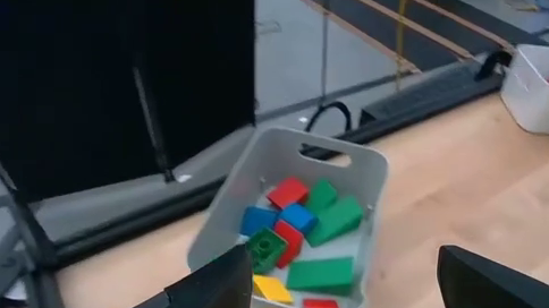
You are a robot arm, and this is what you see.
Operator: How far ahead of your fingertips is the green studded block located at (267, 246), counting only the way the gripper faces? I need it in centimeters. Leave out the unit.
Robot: 22.9
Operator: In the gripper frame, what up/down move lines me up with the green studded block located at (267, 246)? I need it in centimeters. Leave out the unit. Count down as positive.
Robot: 10.7
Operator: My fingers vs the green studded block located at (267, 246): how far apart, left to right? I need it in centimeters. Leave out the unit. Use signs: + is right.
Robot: -5.5
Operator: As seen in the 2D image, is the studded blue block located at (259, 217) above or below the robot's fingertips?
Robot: Above
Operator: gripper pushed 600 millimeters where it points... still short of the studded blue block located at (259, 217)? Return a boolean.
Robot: False
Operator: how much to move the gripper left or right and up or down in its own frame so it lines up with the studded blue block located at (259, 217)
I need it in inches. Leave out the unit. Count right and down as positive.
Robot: -2.6, 3.5
